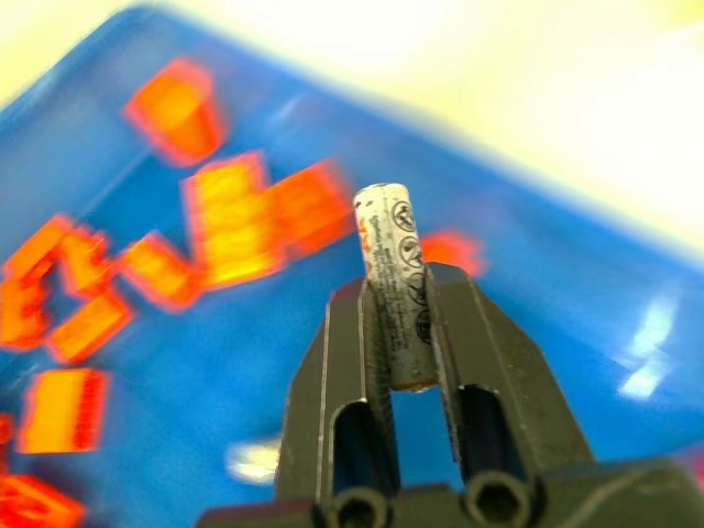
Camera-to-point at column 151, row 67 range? Around 22.2 centimetres.
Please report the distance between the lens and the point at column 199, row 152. Somewhere near 22.3 centimetres.
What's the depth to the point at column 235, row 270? 18.8 centimetres, roughly.
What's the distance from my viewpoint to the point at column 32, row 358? Somewhere near 19.1 centimetres.
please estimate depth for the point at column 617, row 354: Its depth is about 16.1 centimetres.
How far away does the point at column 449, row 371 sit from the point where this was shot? I'd estimate 6.7 centimetres.
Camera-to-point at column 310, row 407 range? Roughly 6.4 centimetres.
